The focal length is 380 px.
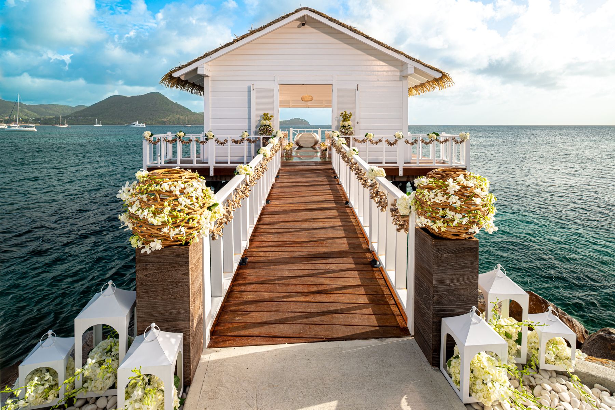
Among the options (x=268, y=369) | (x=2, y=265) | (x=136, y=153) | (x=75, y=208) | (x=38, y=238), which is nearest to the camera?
(x=268, y=369)

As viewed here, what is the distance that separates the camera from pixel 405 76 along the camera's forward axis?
43.3 ft

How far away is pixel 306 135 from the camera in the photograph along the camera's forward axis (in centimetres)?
1734

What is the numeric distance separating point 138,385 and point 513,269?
38.1 ft

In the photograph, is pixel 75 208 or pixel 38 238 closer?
pixel 38 238

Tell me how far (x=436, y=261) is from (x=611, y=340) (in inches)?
175

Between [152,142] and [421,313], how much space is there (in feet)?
33.3

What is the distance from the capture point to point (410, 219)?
3297 millimetres

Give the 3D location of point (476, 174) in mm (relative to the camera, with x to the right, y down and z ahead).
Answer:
(1213, -216, 2740)

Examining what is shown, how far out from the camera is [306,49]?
13203 mm

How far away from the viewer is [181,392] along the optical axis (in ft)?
8.45

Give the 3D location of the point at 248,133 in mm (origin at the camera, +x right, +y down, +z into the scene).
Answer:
(-2088, -2557, 13602)

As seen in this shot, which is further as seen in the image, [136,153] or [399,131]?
[136,153]

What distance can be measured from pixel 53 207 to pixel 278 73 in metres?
13.9

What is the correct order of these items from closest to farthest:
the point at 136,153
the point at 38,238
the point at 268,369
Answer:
the point at 268,369 < the point at 38,238 < the point at 136,153

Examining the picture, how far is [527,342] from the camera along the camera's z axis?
2.92 metres

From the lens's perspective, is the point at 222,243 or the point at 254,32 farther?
the point at 254,32

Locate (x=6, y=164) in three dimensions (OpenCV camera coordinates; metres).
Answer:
(-30.48, -4.15, 38.62)

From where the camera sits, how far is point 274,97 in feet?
43.7

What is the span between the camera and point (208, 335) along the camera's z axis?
318 centimetres

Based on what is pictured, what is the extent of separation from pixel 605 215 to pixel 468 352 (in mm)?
20140

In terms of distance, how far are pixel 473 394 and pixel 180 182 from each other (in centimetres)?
236

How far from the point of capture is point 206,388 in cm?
261
